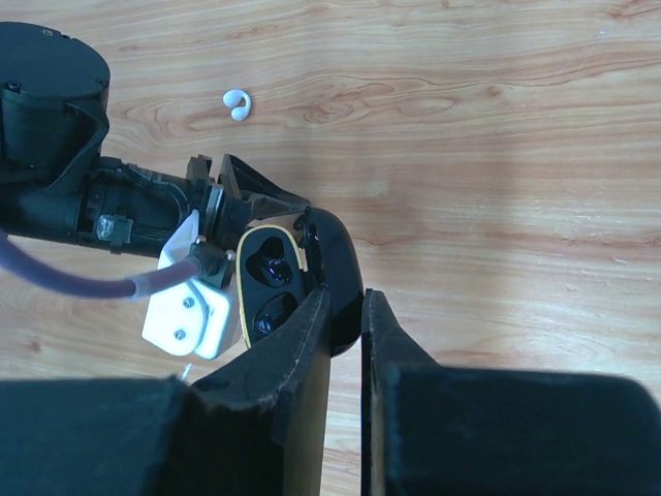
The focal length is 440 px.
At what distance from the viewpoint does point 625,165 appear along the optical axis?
29.8 cm

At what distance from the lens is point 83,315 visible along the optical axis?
499 mm

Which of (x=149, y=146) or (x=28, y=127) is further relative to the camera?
(x=149, y=146)

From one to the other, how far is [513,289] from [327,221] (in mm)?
231

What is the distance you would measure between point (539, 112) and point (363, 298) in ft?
0.855

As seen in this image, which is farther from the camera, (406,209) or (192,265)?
(406,209)

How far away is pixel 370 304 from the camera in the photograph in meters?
0.123

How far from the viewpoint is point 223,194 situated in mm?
267

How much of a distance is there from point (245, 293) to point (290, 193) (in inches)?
8.86

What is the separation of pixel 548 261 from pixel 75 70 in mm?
316

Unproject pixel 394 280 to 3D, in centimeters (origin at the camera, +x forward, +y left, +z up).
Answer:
(36.4, -5.3, -2.7)

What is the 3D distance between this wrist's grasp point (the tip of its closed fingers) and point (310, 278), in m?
0.012

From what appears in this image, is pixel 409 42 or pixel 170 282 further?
pixel 409 42

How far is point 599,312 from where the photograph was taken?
0.305 m

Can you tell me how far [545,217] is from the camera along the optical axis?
0.319 m

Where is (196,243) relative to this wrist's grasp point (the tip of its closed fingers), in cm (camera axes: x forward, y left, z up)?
(9.6, 7.6, 2.0)

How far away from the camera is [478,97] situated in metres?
0.337

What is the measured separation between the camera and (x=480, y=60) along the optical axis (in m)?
0.337

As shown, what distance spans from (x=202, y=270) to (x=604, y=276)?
27.1 cm

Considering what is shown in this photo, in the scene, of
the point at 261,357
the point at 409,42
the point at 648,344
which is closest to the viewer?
the point at 261,357

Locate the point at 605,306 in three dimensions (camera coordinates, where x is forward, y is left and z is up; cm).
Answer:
(30.3, -19.7, -4.2)

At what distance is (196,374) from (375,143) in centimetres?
27.8

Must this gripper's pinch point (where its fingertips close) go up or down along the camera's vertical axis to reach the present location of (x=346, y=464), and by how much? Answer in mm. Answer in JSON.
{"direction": "down", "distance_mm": 168}

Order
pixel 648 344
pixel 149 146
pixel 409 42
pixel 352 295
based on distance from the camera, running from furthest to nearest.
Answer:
pixel 149 146, pixel 409 42, pixel 648 344, pixel 352 295

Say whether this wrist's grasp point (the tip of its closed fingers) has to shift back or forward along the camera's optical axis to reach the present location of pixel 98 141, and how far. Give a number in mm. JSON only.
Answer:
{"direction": "forward", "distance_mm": 89}

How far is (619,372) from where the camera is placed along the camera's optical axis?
11.80 inches

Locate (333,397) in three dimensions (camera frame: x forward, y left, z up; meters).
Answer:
(0.384, -0.003, -0.129)
